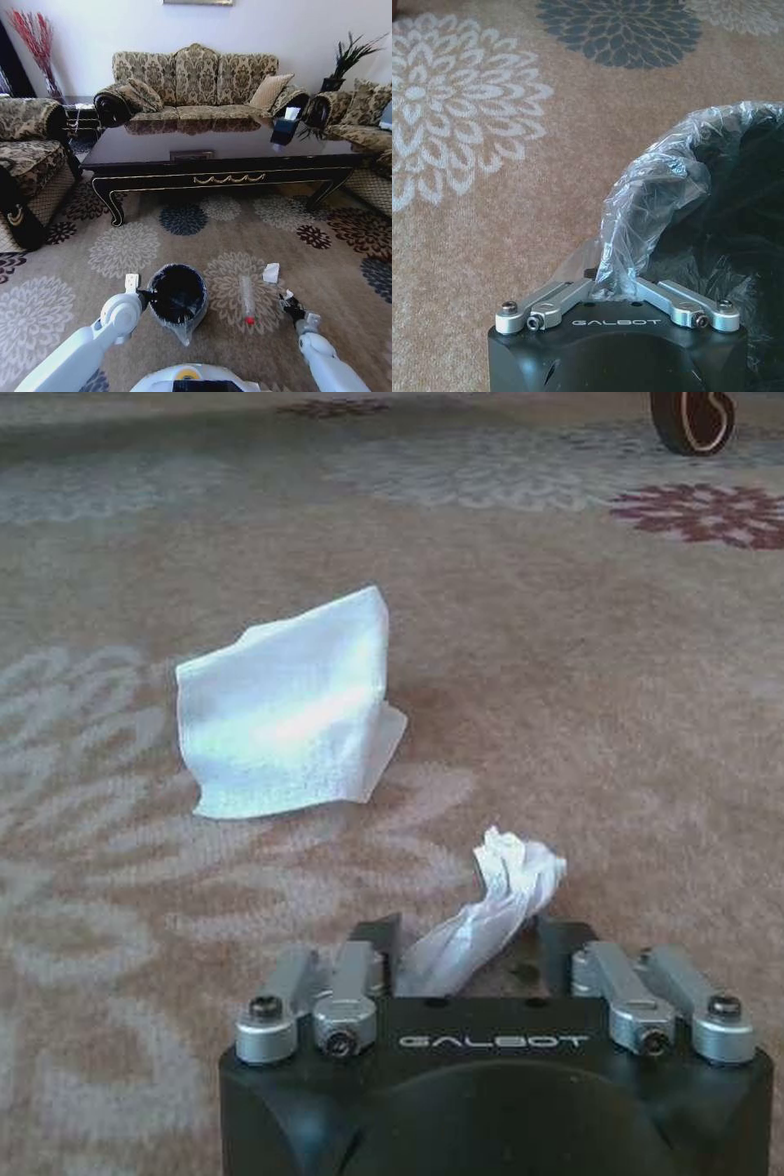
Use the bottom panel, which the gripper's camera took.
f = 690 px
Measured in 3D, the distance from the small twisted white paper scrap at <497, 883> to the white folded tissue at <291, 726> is 11.4 centimeters.
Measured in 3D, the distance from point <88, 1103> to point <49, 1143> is 1.2 centimeters.
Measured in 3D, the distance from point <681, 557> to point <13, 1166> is 53.3 centimeters.
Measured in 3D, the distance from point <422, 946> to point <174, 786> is 14.9 centimeters.
